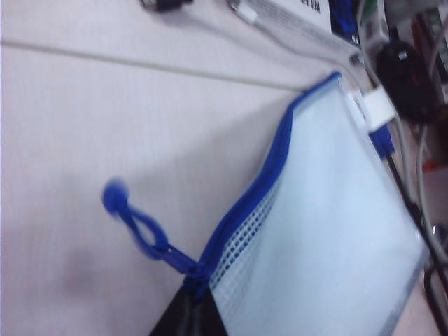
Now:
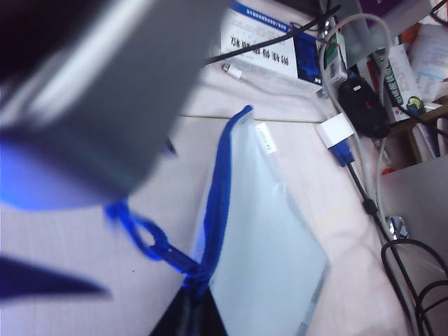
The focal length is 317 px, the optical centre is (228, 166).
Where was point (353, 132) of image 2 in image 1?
[395, 114]
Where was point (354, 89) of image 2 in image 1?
[399, 57]
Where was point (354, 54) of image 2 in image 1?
[394, 12]
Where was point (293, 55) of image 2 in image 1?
[326, 1]
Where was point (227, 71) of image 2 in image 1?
[235, 9]
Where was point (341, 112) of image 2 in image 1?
[379, 86]
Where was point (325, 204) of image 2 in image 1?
[360, 211]
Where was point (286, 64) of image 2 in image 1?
[318, 10]
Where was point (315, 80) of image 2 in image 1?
[352, 38]
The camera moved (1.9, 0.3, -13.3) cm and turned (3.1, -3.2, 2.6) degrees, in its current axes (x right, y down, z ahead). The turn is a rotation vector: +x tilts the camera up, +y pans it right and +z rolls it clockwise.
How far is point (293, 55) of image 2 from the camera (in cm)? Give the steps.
Same point in image 1: (326, 1)
Lens distortion: small
With the camera's turn undone = (326, 1) rotated by (-3.1, 3.2, -2.6) degrees = (336, 15)
Shift in x = 336 - 293 = 43 px
Pixels from centre = 336 - 228 = 108 px
Depth = (focal length * move right - pixels from centre * move ahead) / shift = (317 * 1.9 - 108 * (-13.3)) / 43 = (602.3 - (-1436.4)) / 43 = 2038.7 / 43 = 47.4 cm
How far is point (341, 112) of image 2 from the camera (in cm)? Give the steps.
Same point in image 1: (379, 86)
Lens distortion: small
With the camera's turn undone = (379, 86) rotated by (-3.1, 3.2, -2.6) degrees = (396, 95)
Shift in x = 396 - 341 = 55 px
Pixels from centre = 396 - 228 = 168 px
Depth = (focal length * move right - pixels from centre * move ahead) / shift = (317 * 1.9 - 168 * (-13.3)) / 55 = (602.3 - (-2234.4)) / 55 = 2836.7 / 55 = 51.6 cm
